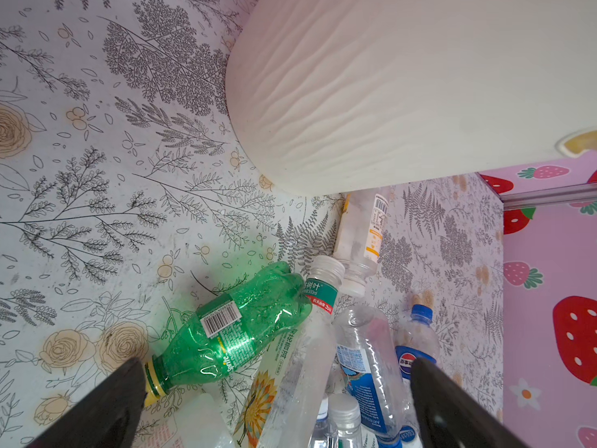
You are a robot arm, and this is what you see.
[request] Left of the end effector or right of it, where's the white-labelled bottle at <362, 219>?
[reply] right
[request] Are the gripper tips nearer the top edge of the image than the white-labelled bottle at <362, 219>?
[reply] no
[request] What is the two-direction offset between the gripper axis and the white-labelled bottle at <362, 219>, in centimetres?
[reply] right by 11.2 centimetres; down by 7.7 centimetres
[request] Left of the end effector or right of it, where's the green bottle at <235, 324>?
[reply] left
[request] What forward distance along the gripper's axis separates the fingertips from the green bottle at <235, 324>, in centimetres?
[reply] roughly 10.7 centimetres
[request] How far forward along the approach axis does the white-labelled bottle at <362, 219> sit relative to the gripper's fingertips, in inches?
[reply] roughly 10.0 inches
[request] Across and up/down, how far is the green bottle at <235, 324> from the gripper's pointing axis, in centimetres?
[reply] left by 3.5 centimetres; down by 9.2 centimetres
